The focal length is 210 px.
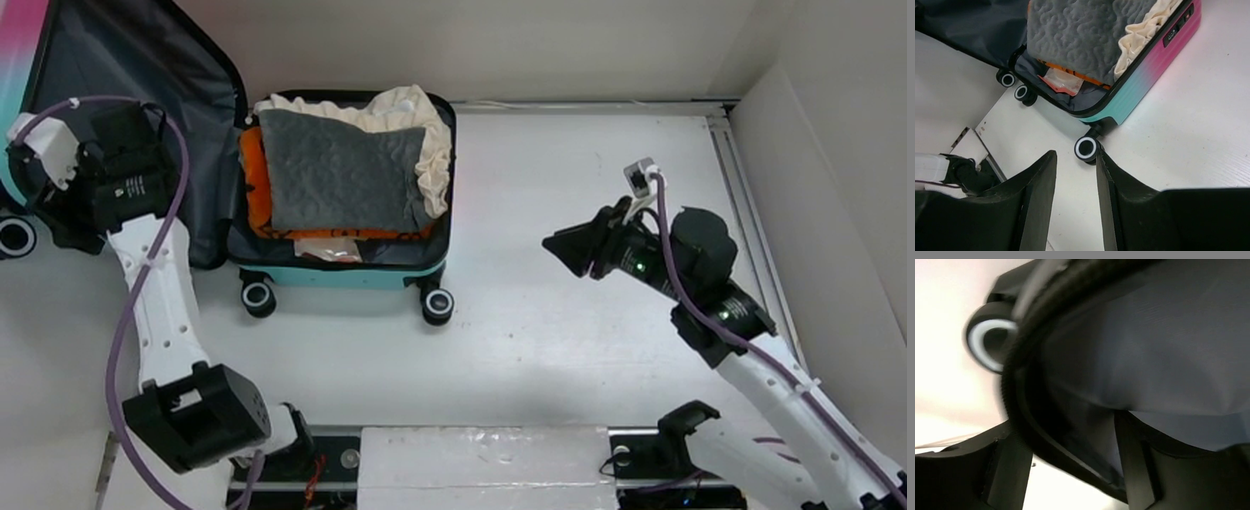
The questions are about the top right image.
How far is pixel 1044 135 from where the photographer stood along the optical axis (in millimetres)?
570

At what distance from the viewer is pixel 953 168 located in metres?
0.470

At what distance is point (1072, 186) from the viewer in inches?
17.94

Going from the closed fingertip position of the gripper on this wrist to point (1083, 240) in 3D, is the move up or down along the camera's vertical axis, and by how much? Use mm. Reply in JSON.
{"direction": "down", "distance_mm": 198}

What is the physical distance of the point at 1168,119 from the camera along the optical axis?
1.358ft

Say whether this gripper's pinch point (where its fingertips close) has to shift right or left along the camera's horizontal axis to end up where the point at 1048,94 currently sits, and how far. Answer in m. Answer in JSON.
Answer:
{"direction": "left", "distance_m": 0.074}

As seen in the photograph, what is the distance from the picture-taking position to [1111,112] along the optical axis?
0.407 meters

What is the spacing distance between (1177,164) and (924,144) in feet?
2.661

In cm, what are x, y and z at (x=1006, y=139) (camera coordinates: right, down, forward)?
(-24.2, 4.0, 64.9)

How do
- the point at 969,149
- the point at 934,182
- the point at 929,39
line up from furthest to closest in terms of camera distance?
the point at 969,149
the point at 929,39
the point at 934,182

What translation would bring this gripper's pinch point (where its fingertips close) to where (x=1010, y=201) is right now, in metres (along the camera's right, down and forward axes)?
(-0.017, 0.003, -0.087)

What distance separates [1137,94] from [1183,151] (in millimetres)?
146

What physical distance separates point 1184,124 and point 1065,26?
0.343 metres

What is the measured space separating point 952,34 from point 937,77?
181 mm

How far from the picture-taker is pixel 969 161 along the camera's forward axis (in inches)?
19.92

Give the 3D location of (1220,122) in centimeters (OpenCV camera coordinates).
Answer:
(24.4, -0.8, 36.3)

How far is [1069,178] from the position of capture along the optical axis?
469 mm

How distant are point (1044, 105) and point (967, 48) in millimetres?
276

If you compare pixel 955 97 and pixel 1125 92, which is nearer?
pixel 1125 92

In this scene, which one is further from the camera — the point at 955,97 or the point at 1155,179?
the point at 955,97

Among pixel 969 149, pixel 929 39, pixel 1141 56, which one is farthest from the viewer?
pixel 969 149

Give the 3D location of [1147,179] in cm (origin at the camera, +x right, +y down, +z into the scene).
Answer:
(11.9, 9.7, 38.3)

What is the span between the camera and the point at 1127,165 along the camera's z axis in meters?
0.414

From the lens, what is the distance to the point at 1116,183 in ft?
0.276

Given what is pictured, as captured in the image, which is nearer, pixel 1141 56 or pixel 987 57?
pixel 1141 56

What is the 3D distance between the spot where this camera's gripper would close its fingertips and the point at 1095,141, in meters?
0.273

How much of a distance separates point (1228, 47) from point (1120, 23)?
23.2 centimetres
